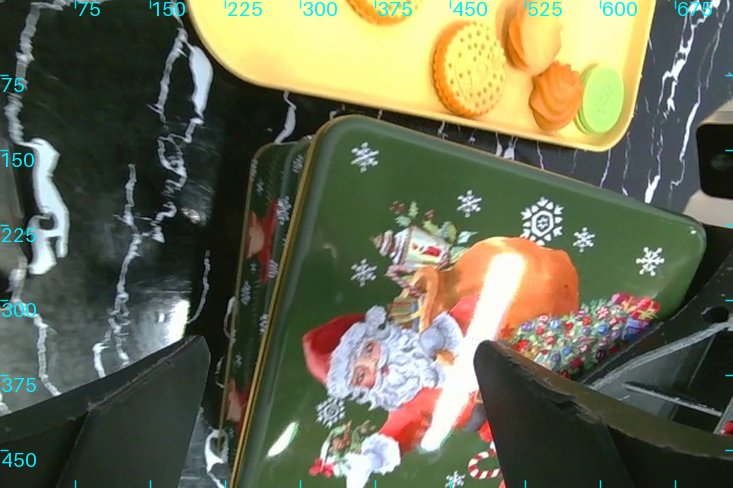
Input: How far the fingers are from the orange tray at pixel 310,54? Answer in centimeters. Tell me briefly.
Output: Something like 15.1 centimetres.
